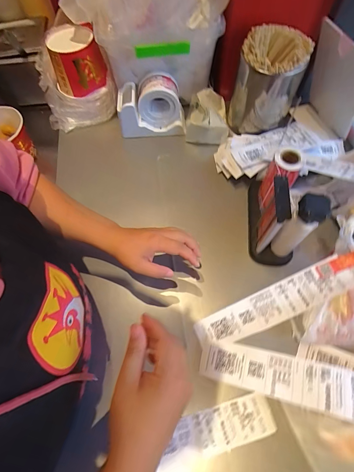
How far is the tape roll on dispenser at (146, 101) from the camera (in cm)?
60.3
